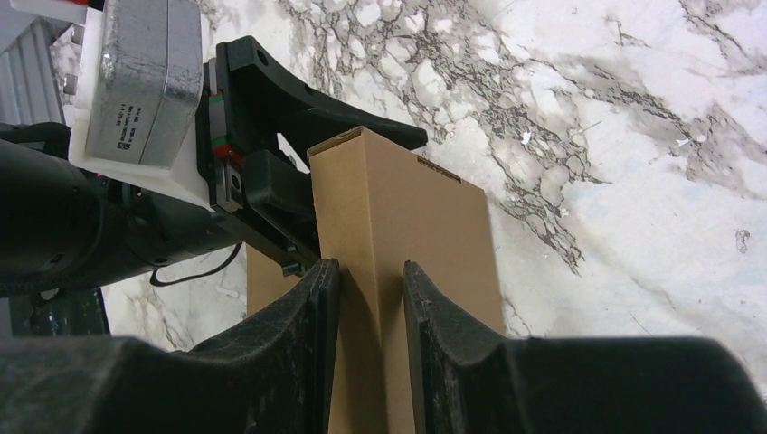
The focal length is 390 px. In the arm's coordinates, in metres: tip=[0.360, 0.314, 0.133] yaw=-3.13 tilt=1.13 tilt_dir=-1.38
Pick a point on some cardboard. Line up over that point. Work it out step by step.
Cardboard: pixel (401, 212)
Spot straight below the gripper: (372, 269)
Error right in the image ≈ 0.009 m
Error up in the image ≈ 0.023 m
Image right, in the arm's axes = (cos(yaw), sin(yaw)) = (cos(-3.13), sin(-3.13)) = (-1.000, -0.012)
Image up, in the arm's axes = (-sin(yaw), cos(yaw)) = (0.012, -1.000)
Move = error right × image right + error up × image up = 0.009 × (-1.000, -0.012) + 0.023 × (0.012, -1.000) = (-0.009, -0.023) m
Goal = tip + move = (0.360, 0.314) + (-0.009, -0.023) = (0.351, 0.291) m
Distance to move = √((-0.009)² + (-0.023)²) = 0.025 m
Lined up already (within 0.02 m)? 0.025 ≥ 0.02, so no
